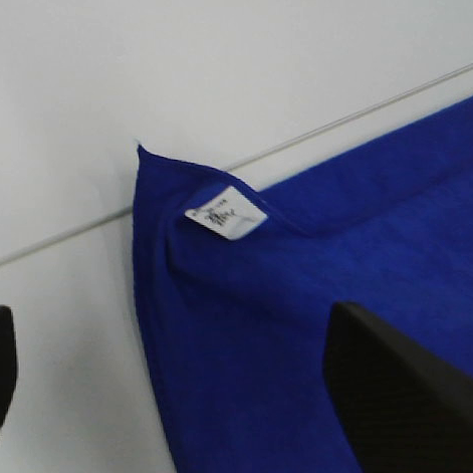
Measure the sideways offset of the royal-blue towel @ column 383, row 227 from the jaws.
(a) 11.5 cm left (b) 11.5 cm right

(b)

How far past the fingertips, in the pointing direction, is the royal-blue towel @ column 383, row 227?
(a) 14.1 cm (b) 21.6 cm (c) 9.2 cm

(a)

